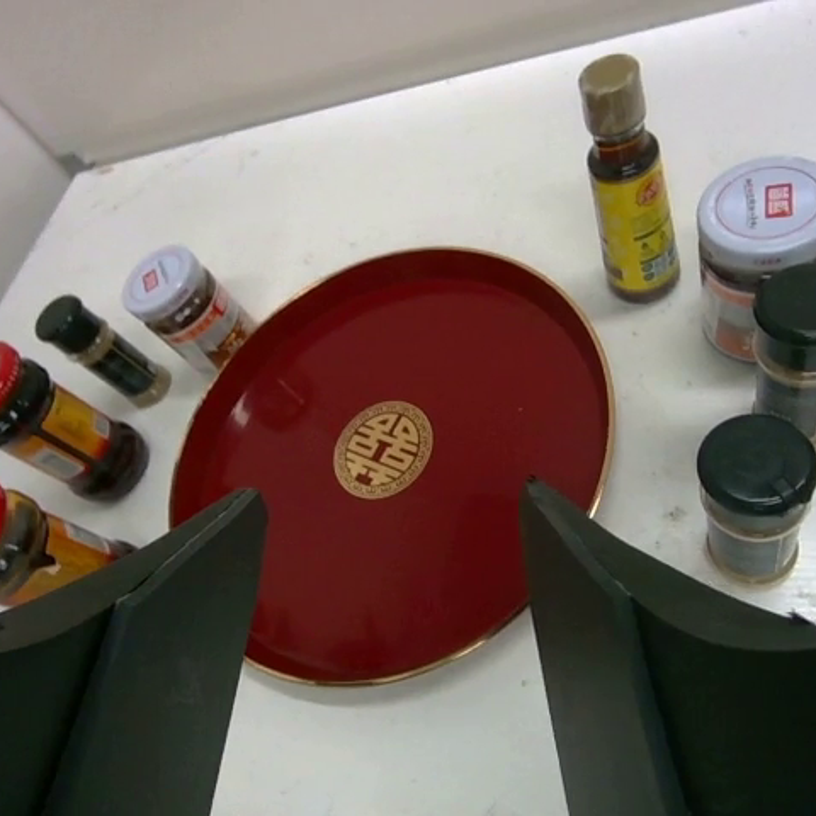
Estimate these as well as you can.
- How far is the white-lidded jar from me, looking through this camera? I need it in inches.
- approx. 11.8 inches
- how wide would u say the slim amber bottle is
I need it in inches.
- approx. 1.4 inches
- Work out how far the slim amber bottle is from the camera's viewpoint. I need it in inches.
- approx. 13.4 inches
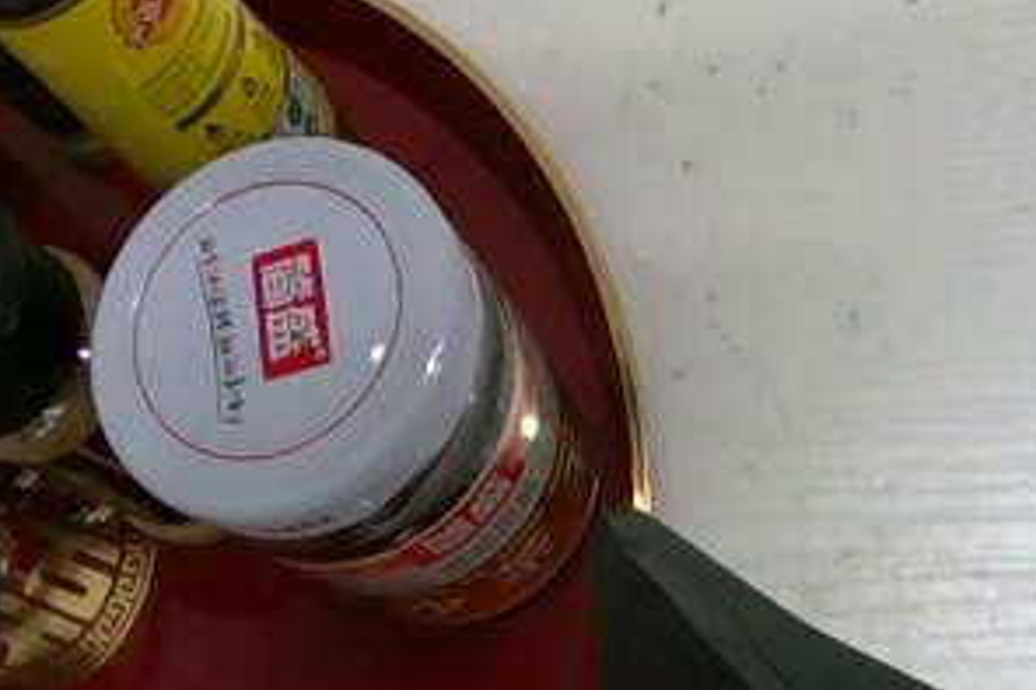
- How far is the white-lidded jar from me, looking through this camera? I need it in inches.
- approx. 7.9 inches
- how wide would u say the white-lidded jar is
I need it in inches.
- approx. 2.3 inches
